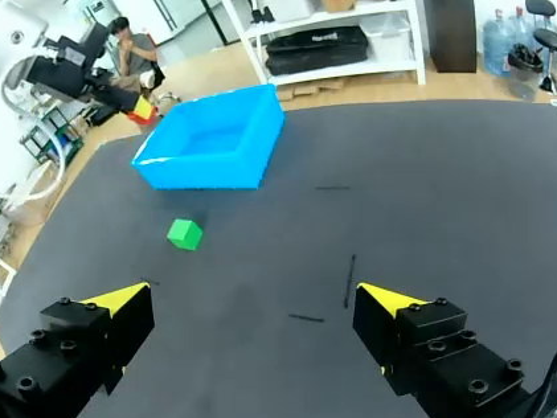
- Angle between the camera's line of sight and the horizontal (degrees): 48
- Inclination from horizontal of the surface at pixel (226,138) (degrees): 4
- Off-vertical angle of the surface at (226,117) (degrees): 5
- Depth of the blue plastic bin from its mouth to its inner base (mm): 72
